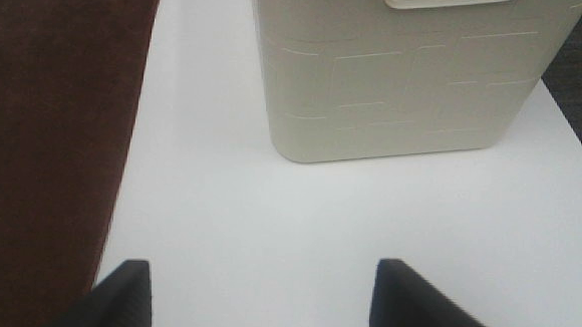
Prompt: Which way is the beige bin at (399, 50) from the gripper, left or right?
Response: right

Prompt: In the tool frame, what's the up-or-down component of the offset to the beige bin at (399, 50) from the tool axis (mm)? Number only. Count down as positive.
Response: -25

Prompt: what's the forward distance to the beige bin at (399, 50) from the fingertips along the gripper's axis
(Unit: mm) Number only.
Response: 233

